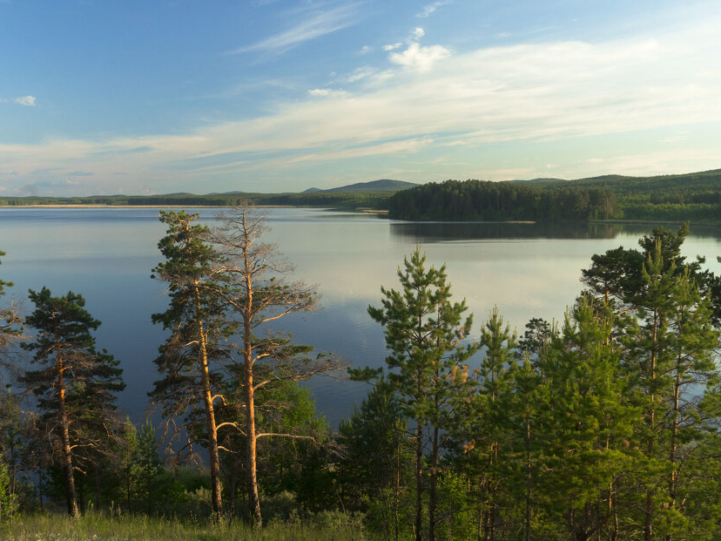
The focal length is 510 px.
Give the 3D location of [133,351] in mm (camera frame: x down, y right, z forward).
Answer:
(5972, -16686, 36198)

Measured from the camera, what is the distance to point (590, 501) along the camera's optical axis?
1495 centimetres

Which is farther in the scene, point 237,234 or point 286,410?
point 286,410

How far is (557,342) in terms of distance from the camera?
658 inches

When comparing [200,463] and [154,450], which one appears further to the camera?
[154,450]

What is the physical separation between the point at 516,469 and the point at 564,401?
134 inches

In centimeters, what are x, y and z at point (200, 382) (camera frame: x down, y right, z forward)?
(437, -621, 1933)

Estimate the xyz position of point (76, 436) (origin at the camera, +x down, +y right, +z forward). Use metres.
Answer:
(6.96, -11.87, 20.28)

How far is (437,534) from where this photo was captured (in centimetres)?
2230

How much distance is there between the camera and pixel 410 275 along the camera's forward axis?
19.6 m

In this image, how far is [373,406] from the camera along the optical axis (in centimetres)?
2407

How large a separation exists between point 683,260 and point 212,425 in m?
23.8

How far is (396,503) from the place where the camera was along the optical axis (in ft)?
67.9

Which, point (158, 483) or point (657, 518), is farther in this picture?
point (158, 483)

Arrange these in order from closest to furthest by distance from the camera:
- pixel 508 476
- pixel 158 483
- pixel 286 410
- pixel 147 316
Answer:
pixel 508 476, pixel 286 410, pixel 158 483, pixel 147 316

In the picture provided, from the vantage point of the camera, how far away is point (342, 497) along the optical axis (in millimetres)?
25574

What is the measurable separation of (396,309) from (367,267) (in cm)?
5285

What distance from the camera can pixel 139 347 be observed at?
37.2 m

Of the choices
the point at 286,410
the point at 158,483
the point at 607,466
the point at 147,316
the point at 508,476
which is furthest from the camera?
the point at 147,316

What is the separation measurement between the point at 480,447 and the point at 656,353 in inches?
265

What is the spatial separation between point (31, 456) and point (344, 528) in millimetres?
12498

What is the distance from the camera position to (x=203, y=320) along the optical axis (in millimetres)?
18110

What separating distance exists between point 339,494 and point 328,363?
12.1 meters
